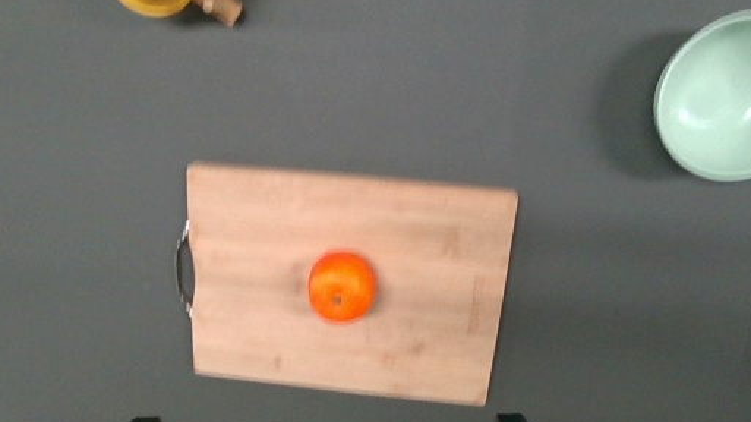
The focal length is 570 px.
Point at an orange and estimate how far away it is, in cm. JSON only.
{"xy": [341, 282], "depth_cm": 53.6}
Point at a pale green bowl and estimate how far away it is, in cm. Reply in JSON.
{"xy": [741, 93], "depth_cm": 50.6}
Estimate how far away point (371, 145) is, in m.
0.56
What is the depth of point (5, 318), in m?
0.66
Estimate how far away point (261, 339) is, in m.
0.62
